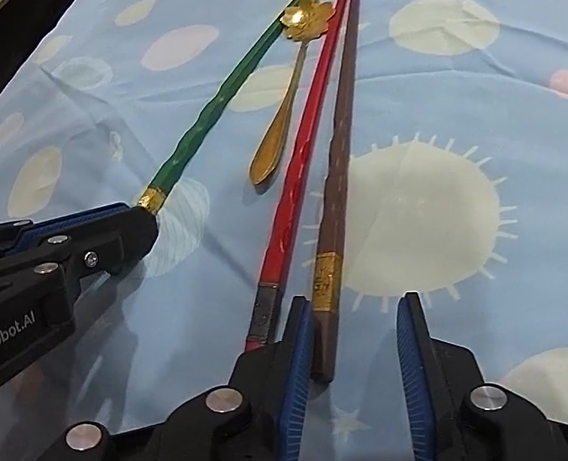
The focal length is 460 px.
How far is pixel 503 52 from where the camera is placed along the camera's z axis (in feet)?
0.565

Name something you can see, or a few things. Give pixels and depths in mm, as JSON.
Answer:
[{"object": "brown chopstick", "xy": [342, 134], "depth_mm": 175}, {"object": "green chopstick", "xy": [212, 112], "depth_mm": 207}, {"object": "gold flower spoon", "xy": [288, 100], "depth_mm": 197}]

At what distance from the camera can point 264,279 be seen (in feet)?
0.492

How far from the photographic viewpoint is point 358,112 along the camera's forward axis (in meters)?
0.179

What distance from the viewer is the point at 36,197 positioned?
22.3cm

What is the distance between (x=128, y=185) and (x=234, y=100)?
0.204 ft

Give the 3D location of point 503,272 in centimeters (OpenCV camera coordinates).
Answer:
(6.4, 1.3, 12.6)

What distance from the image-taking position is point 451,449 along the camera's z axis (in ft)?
0.219

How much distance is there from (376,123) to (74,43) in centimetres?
27.0

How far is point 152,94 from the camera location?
9.25 inches

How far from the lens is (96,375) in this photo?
0.153 metres

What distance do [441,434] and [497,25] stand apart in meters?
0.186

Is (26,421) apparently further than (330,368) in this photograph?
Yes

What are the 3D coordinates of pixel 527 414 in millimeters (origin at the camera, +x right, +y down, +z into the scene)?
(40, 32, 67)

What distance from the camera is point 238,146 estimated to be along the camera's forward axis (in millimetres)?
192

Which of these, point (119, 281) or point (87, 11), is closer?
point (119, 281)

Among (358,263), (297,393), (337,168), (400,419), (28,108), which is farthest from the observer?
(28,108)
